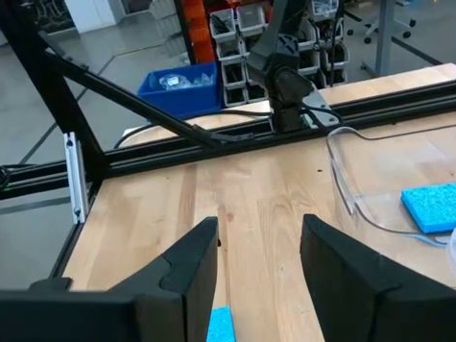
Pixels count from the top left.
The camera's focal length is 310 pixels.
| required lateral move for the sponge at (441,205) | Right. |
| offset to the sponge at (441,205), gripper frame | Right by 24.4 cm / down by 10.5 cm / forward by 23.5 cm. |
